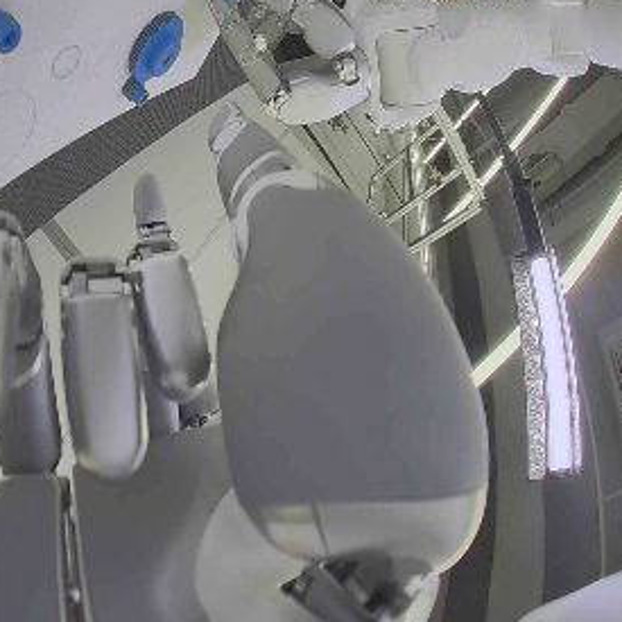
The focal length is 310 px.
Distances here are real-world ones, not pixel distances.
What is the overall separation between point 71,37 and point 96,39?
2.7 cm

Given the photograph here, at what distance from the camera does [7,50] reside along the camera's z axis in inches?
2.39

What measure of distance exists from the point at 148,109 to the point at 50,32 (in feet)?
0.764

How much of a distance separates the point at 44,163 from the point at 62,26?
0.412ft

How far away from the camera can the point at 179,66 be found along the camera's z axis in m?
0.284

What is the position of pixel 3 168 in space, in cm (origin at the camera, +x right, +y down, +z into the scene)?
(-21.6, -7.5, 13.0)

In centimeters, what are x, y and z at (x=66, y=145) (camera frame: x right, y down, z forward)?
(-21.5, -11.4, 19.2)

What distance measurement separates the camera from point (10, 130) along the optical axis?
4.46 inches

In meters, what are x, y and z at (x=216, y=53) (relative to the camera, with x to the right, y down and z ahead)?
(-0.127, -0.305, 0.364)

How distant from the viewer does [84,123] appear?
19.3 cm

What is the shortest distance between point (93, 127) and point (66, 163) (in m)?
0.042

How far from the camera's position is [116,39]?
0.500 ft

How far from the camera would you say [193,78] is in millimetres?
364

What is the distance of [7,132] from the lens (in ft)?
0.369

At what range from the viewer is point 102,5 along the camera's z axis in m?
0.116

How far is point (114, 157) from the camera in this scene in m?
0.312
